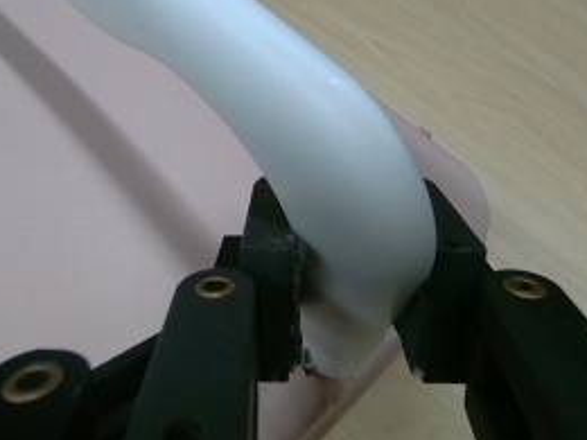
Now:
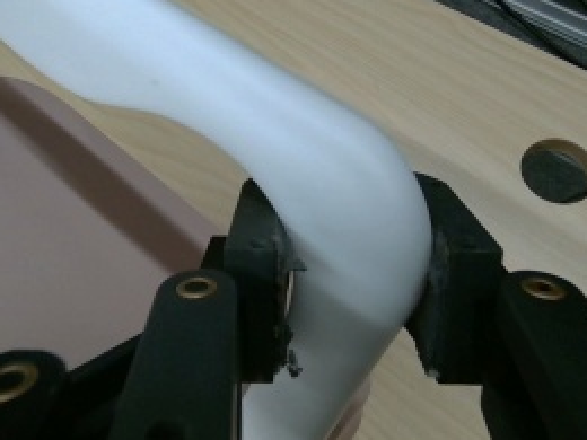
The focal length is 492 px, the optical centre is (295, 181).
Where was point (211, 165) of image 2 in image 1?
hidden
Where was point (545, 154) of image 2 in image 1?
out of view
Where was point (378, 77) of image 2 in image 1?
out of view
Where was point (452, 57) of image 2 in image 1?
out of view
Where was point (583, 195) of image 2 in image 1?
out of view
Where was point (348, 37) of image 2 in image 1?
out of view
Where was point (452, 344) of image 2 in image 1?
on the gripper
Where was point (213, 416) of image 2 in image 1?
on the gripper
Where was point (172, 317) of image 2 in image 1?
on the gripper
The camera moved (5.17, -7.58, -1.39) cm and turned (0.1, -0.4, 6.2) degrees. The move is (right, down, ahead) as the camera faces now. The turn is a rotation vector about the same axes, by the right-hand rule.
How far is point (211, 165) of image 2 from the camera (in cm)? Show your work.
In image 1: hidden, so can't triangulate
Depth by eye: about 38.2 cm
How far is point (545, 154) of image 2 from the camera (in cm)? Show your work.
In image 1: out of view, so can't triangulate
Depth by eye: about 35.2 cm
